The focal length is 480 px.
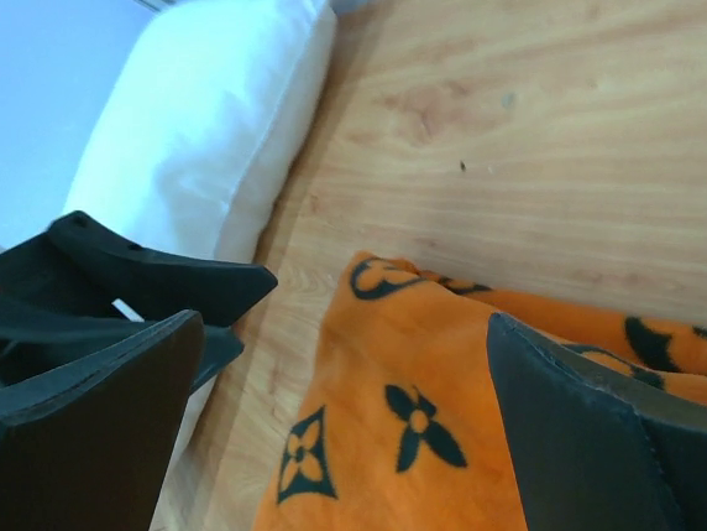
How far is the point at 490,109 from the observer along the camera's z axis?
13.55 inches

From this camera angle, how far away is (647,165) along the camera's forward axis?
9.62 inches

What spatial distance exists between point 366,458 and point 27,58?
2.238 ft

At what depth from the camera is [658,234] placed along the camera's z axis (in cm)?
23.1

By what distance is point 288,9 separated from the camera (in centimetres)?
46.4

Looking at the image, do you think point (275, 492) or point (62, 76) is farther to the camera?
point (62, 76)

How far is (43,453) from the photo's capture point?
7.8cm

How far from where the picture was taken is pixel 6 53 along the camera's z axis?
61.6cm

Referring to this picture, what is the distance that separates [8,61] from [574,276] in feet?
2.361

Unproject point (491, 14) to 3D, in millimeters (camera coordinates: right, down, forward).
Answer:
(108, -197, 371)

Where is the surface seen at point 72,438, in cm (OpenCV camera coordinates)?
(-5.0, 3.1, 8.5)

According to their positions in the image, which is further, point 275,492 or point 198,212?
point 198,212

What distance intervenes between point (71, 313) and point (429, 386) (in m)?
0.177

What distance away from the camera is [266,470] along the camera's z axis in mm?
442

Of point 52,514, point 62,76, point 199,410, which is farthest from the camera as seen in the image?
point 62,76

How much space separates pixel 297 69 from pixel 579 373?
45.4 centimetres

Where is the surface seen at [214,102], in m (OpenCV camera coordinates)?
(-0.136, -0.160, 0.472)

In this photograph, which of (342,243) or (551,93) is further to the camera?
(342,243)

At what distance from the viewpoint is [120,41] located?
68.1 cm

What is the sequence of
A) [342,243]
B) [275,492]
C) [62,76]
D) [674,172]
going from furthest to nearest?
[62,76], [342,243], [275,492], [674,172]

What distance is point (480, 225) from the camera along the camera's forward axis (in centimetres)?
32.3

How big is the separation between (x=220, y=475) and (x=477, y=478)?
381 millimetres

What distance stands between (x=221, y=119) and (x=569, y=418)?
0.452 m
